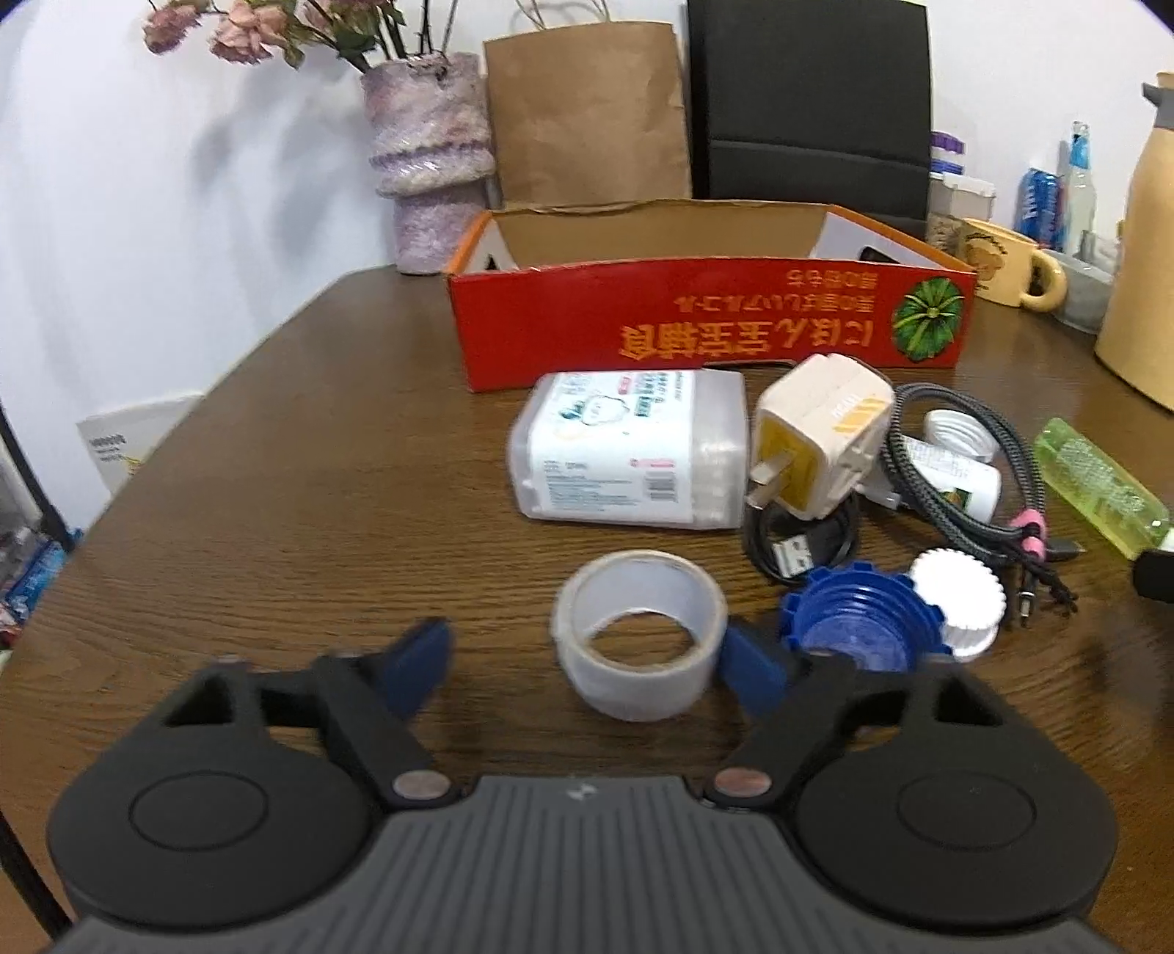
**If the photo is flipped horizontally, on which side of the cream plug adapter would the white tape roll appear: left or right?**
right

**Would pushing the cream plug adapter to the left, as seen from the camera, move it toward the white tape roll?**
yes

